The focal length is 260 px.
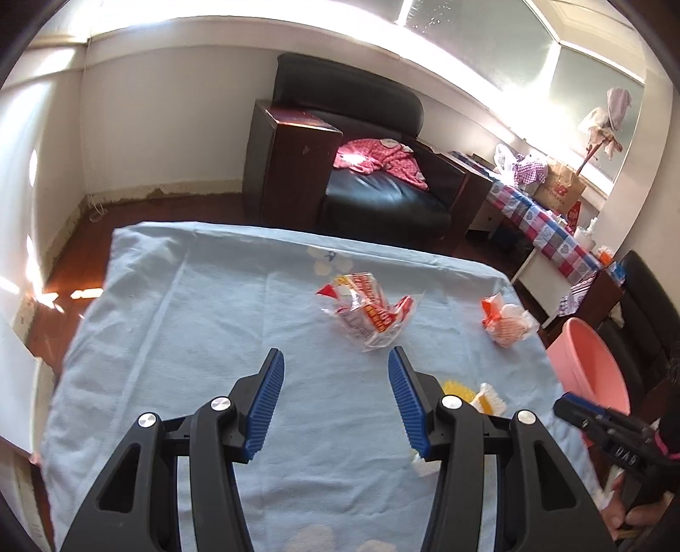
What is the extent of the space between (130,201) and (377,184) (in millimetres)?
1313

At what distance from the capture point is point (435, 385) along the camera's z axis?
87mm

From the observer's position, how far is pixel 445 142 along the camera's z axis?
5.029 feet

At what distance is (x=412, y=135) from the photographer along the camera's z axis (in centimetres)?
120.4

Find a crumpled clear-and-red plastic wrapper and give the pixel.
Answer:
[369, 312]

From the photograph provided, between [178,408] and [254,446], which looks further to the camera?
[178,408]

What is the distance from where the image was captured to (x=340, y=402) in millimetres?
179

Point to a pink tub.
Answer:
(591, 365)

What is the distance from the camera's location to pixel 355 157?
0.981 m

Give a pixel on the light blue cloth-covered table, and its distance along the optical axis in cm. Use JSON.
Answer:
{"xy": [213, 340], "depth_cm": 18.5}

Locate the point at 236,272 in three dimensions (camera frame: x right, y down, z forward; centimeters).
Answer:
(-9.8, -1.5, 23.9)

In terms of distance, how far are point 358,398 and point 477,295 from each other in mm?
236

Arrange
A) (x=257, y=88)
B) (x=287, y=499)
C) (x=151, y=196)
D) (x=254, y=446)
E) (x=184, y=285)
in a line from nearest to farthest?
(x=254, y=446), (x=287, y=499), (x=184, y=285), (x=257, y=88), (x=151, y=196)

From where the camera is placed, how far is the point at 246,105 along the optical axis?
987mm

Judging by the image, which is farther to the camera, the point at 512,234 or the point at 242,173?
the point at 512,234

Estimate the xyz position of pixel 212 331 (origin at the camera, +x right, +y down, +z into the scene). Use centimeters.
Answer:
(-10.0, 3.4, 19.0)

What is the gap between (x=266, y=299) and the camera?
229 millimetres

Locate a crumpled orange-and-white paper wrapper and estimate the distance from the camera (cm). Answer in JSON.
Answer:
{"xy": [508, 323], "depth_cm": 25.2}

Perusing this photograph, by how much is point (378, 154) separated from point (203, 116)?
2.856 ft

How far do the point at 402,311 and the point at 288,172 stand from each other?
0.587m

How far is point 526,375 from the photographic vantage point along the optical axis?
244 mm
